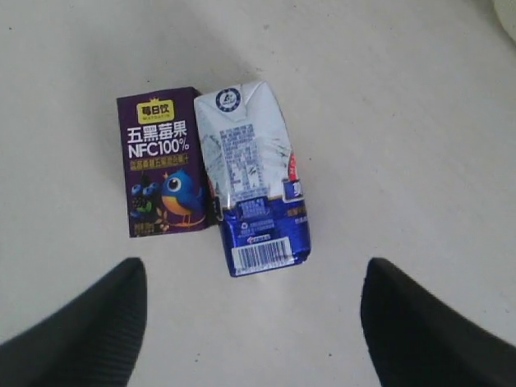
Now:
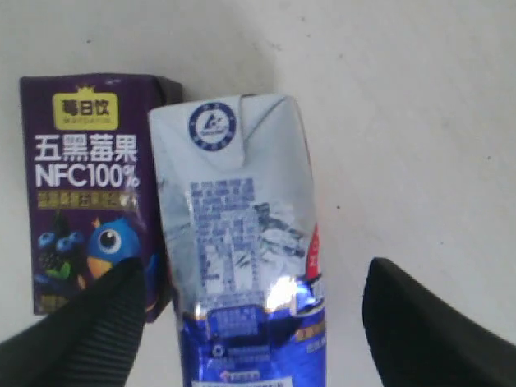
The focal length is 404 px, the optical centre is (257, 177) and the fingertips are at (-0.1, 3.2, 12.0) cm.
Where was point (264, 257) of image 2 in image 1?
[264, 167]
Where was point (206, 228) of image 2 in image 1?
[230, 154]
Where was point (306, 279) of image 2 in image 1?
[289, 181]
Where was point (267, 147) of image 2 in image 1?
[258, 106]
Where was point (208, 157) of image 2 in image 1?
[227, 115]
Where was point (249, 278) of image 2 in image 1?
[257, 180]
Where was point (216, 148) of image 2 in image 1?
[231, 110]
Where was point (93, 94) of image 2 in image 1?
[159, 102]
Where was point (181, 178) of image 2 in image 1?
[215, 129]
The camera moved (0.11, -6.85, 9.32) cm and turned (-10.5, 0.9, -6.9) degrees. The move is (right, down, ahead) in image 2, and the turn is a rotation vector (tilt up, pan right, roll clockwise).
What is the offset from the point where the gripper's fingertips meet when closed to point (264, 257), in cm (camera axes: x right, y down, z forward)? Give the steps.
Match in image 1: (264, 167)
Lens distortion: small
Corrected for the turn = (264, 167) rotated by (10.5, -0.9, 6.9) degrees = (263, 92)
Shift in y = 92 - 257 = -165 px
Pixels from centre = 92 - 177 = -85 px
Depth = (focal length × move down - pixels from centre × move ahead) / shift = (404 × (-6.85) - (-85) × 9.32) / (-165) = (-2767.4 - (-792.2)) / (-165) = -1975.2 / (-165) = 12.0 cm
Right of the camera = (x - centre x) × depth / focal length = (264 - 257) × 12.0 / 404 = 0.2 cm
Down from the camera = (y - centre y) × depth / focal length = (257 - 177) × 12.0 / 404 = 2.4 cm
From the fingertips = (right, down, depth) - fingertips = (0.2, 2.4, 12.0) - (-0.1, 3.2, 12.0) = (0.3, -0.8, 0.0) cm
Between the fingers? yes
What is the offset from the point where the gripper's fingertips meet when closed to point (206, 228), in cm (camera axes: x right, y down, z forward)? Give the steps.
Match in image 1: (230, 154)
Lens distortion: small
Corrected for the turn = (230, 154) rotated by (10.5, -0.9, 6.9) degrees = (230, 75)
Shift in y = 75 - 228 = -153 px
Pixels from centre = 75 - 177 = -102 px
Depth = (focal length × move down - pixels from centre × move ahead) / shift = (404 × (-6.85) - (-102) × 9.32) / (-153) = (-2767.4 - (-950.64)) / (-153) = -1816.76 / (-153) = 11.9 cm
Right of the camera = (x - centre x) × depth / focal length = (206 - 257) × 11.9 / 404 = -1.5 cm
Down from the camera = (y - centre y) × depth / focal length = (228 - 177) × 11.9 / 404 = 1.5 cm
From the fingertips = (right, down, depth) - fingertips = (-1.5, 1.5, 11.9) - (-0.1, 3.2, 12.0) = (-1.4, -1.7, -0.1) cm
Between the fingers? maybe
